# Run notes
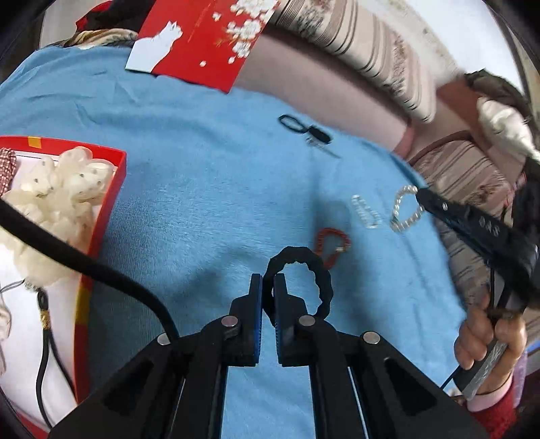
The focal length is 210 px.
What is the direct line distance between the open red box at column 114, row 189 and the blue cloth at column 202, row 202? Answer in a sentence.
The vector from the open red box at column 114, row 189 to the blue cloth at column 202, row 202 has a length of 8.6 cm.
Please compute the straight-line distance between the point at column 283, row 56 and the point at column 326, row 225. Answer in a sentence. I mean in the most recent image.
The Euclidean distance from the point at column 283, row 56 to the point at column 326, row 225 measures 41.0 cm.
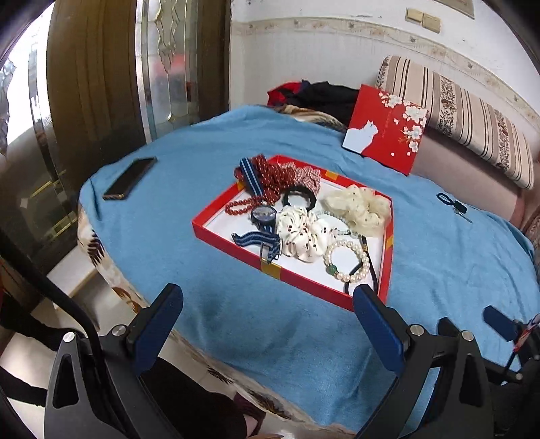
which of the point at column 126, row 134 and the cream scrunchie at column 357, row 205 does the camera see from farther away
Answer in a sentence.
Ranking the point at column 126, row 134 and the cream scrunchie at column 357, row 205 by depth, the farther comes out as the point at column 126, row 134.
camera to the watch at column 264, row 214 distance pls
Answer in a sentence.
From where the picture was taken, the watch at column 264, row 214 is about 30.0 cm away.
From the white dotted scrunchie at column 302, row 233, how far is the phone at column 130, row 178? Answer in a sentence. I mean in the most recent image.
The vector from the white dotted scrunchie at column 302, row 233 to the phone at column 130, row 178 has a length of 39.3 cm.
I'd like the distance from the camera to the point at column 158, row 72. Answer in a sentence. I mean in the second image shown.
From the lens, the point at column 158, row 72 is about 66.5 cm away.
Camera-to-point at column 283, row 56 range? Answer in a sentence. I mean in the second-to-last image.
The camera sees the point at column 283, row 56 at a depth of 36.3 cm.
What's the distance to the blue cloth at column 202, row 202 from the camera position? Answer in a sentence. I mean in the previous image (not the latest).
The camera depth at the blue cloth at column 202, row 202 is 19.2 cm.
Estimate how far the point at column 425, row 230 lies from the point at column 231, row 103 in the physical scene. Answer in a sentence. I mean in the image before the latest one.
The distance from the point at column 231, row 103 to the point at column 425, row 230 is 53.0 cm.
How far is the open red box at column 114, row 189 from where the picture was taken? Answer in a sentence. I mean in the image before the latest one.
The open red box at column 114, row 189 has a depth from the camera of 14.0 cm.
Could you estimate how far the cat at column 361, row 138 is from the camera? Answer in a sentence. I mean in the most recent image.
The range from the camera to the cat at column 361, row 138 is 55.7 cm.
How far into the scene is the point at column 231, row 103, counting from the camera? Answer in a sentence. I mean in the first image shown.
The point at column 231, row 103 sits 32.2 cm from the camera.
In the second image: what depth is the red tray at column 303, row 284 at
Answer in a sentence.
From where the picture was taken, the red tray at column 303, row 284 is about 22.6 cm away.
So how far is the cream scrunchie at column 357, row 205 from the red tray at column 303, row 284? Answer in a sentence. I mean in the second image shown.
The cream scrunchie at column 357, row 205 and the red tray at column 303, row 284 sit about 16.6 cm from each other.
